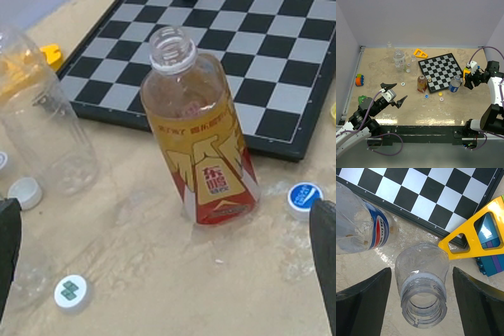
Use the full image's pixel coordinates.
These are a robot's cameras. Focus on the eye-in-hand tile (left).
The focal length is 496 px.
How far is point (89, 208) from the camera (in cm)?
47.3
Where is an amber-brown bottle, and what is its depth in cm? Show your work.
Pixel: (199, 137)
Opposite edges: (155, 138), (235, 111)
Span in pixels = √((235 − 155)² + (138 − 111)²) = 84 px
True span ≈ 6.0 cm
Depth = focal length × true span / span in pixels = 496 × 6.0 / 84 = 35.4 cm
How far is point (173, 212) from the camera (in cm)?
44.9
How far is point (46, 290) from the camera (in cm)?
42.4
